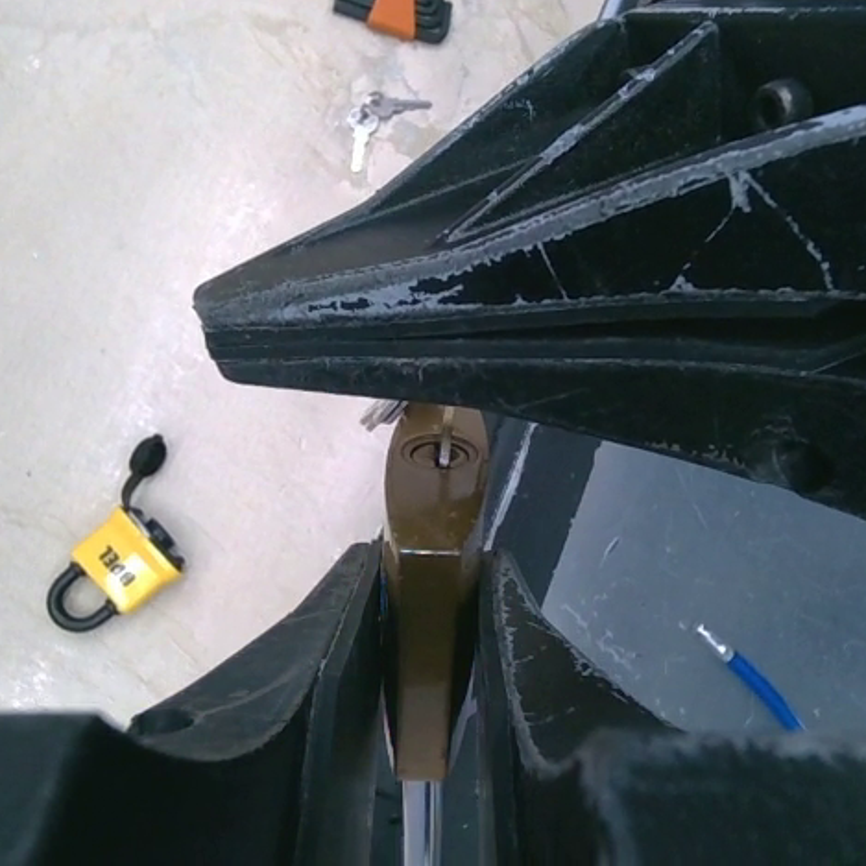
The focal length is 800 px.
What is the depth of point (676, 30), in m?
0.11
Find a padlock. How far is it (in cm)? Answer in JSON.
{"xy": [126, 556], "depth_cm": 40.2}
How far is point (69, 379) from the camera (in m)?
0.43
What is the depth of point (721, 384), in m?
0.09
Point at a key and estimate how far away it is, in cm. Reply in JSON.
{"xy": [360, 119], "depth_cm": 51.4}
